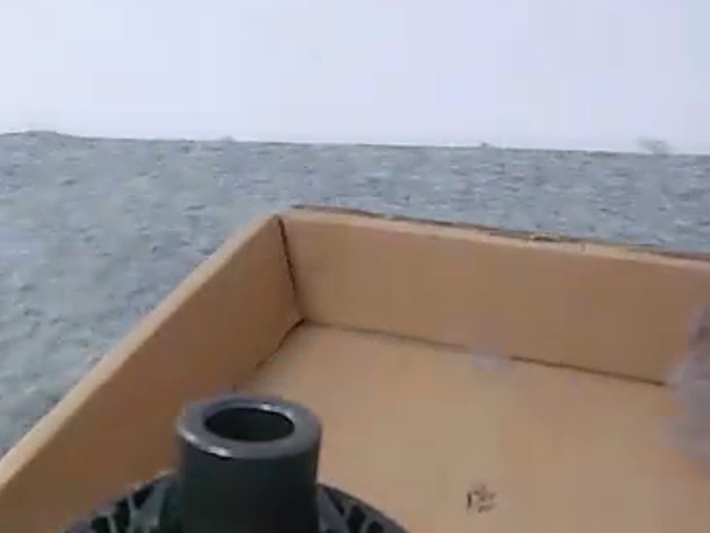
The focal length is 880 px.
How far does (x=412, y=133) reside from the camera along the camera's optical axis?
0.406 metres

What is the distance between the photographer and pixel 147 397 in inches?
8.78

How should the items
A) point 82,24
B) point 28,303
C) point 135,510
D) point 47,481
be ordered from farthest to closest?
point 82,24
point 28,303
point 47,481
point 135,510

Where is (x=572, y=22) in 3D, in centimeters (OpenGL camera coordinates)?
(8.6, 9.7, -36.6)

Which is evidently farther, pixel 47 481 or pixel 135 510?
pixel 47 481

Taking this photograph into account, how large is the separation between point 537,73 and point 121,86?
19.5 centimetres

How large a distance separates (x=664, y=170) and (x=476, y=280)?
0.149 meters

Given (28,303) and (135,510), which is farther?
(28,303)

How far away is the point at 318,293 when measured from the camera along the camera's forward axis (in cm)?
27.9

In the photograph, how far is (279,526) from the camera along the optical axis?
10.7 cm

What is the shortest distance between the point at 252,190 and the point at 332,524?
279mm

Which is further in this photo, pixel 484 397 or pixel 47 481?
pixel 484 397

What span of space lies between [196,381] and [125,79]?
0.755 feet

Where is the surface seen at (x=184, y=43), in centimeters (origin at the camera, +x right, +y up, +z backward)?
(-7.9, 10.2, -40.9)

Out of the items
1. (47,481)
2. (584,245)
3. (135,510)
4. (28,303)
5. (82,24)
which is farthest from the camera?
(82,24)

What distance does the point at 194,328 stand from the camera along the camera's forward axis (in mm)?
238

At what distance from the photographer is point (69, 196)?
387 mm

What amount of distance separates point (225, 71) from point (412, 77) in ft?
0.286

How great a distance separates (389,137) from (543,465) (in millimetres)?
216

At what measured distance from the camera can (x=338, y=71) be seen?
399mm

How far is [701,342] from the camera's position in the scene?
0.231m

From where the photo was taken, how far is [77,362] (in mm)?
283

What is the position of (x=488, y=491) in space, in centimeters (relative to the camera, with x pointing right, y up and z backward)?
(3.4, -5.7, -22.1)
